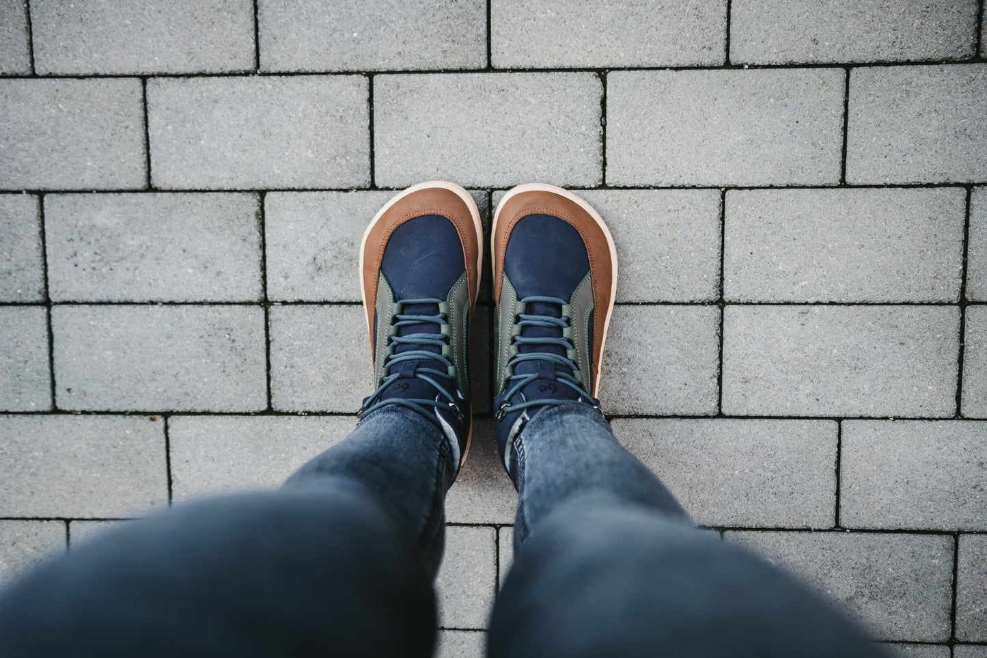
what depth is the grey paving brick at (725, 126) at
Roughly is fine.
Approx. 0.56m
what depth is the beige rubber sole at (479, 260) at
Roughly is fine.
Approx. 0.60m
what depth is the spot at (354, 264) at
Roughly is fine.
Approx. 0.58m
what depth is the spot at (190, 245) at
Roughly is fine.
Approx. 0.58m
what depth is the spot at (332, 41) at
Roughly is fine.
Approx. 0.56m
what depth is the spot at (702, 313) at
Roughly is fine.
Approx. 0.57m
